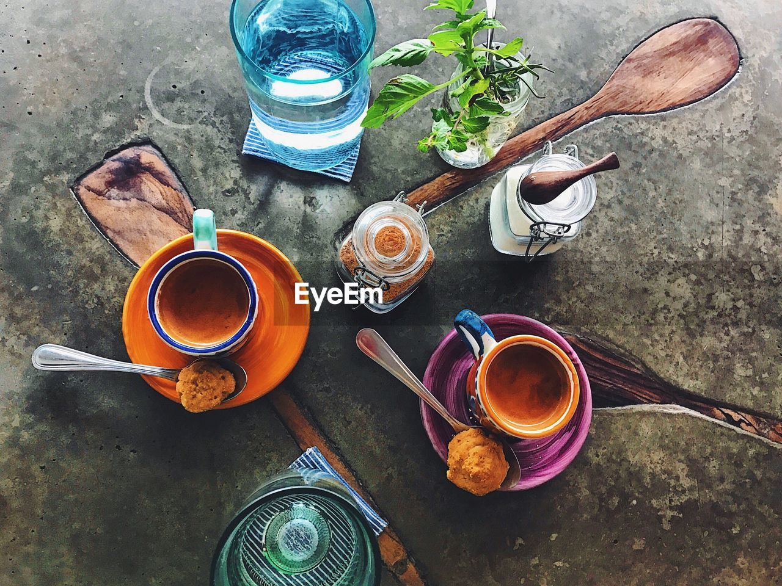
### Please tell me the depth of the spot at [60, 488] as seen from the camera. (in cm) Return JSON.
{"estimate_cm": 53.6}

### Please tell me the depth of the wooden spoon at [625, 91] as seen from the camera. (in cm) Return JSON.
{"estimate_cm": 57.5}

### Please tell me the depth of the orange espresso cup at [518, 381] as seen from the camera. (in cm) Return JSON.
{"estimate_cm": 47.6}

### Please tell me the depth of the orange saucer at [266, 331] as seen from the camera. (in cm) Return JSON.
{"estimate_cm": 50.1}

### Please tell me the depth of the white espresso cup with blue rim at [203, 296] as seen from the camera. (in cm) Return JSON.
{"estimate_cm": 47.4}

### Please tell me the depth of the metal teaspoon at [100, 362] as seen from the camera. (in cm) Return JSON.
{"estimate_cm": 49.4}

